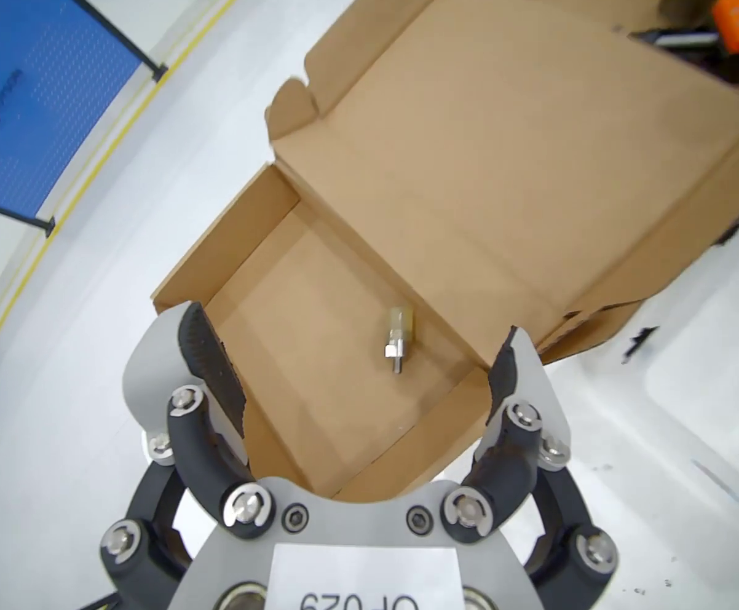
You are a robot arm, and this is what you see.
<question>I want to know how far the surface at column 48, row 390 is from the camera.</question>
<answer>approximately 60.6 inches</answer>
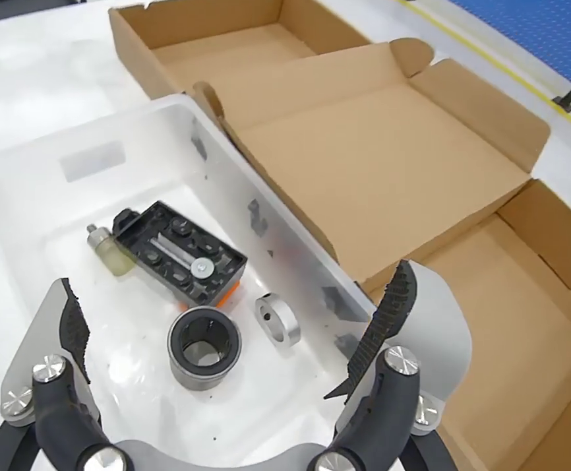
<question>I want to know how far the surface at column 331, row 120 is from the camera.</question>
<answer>approximately 16.0 inches</answer>
